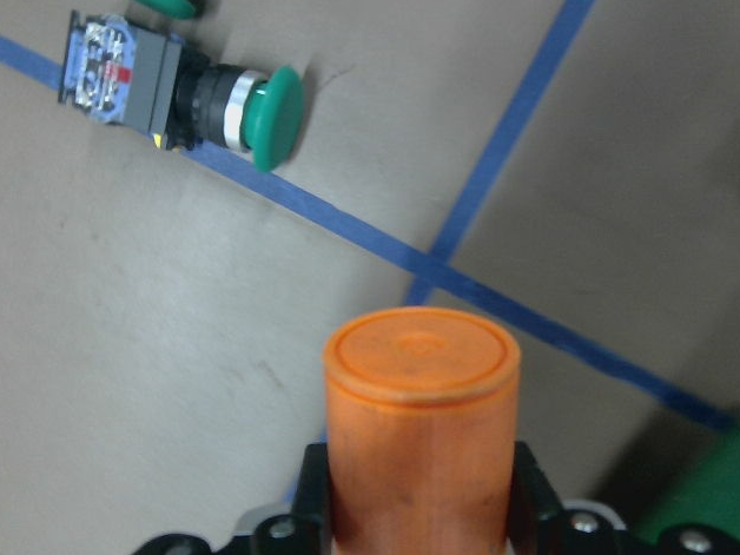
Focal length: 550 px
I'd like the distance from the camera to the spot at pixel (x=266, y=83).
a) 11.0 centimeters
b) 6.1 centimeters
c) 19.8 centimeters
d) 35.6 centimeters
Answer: c
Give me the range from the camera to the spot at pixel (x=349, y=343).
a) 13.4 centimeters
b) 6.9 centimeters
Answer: a
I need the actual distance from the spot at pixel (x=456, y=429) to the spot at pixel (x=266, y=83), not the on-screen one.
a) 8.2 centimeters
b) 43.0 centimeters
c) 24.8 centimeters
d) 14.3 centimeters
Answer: d
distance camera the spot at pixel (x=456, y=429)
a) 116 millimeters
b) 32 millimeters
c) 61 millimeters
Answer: a
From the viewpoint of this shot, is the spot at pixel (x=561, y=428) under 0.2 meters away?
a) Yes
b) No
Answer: b
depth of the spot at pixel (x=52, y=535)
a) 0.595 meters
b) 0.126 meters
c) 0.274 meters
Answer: c
